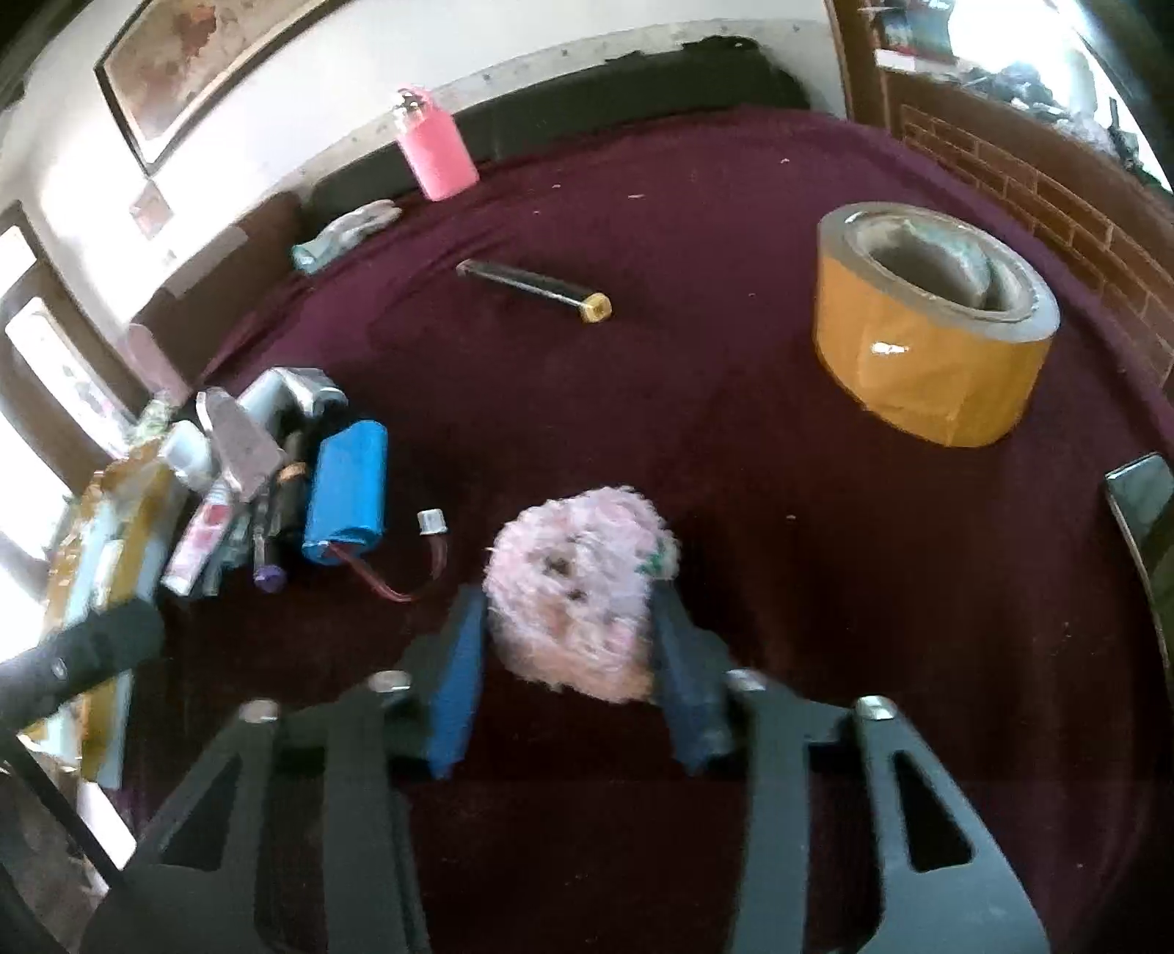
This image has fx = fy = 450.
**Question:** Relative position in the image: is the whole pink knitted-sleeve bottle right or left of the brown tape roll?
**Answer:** Left.

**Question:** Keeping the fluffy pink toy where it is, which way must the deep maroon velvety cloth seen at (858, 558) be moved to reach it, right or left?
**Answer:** Left.

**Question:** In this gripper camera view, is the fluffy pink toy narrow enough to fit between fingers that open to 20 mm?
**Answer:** No.

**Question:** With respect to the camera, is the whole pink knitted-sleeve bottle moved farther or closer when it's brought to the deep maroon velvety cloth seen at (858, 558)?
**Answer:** Closer.

